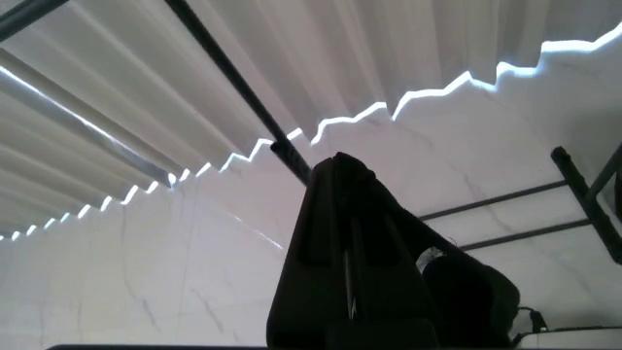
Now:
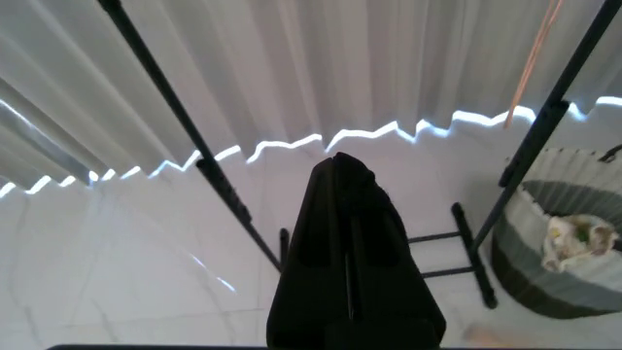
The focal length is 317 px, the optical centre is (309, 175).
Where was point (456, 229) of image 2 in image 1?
[561, 178]
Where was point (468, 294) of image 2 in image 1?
[589, 250]
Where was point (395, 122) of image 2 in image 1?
[467, 73]
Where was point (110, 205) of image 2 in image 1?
[191, 203]
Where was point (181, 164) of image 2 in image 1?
[247, 155]
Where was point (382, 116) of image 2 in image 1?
[452, 68]
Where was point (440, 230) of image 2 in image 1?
[541, 182]
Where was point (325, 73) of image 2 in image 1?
[381, 29]
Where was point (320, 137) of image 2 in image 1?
[384, 105]
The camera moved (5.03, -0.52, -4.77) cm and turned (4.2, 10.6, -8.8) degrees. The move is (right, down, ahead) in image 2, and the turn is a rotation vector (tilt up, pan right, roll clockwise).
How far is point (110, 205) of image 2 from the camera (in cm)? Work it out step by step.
Match in image 1: (191, 203)
Lens distortion: small
Corrected for the turn = (191, 203) rotated by (-4.2, -10.6, 8.8) degrees = (112, 205)
Disparity in x = 112 − 110 = 2 px, too small to triangulate
Estimated depth ≈ 156.6 cm
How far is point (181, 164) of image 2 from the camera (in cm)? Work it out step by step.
Match in image 1: (247, 155)
Lens distortion: small
Corrected for the turn = (247, 155) rotated by (-4.2, -10.6, 8.8) degrees = (186, 163)
Disparity in x = 186 − 181 = 5 px, too small to triangulate
Estimated depth ≈ 163.2 cm
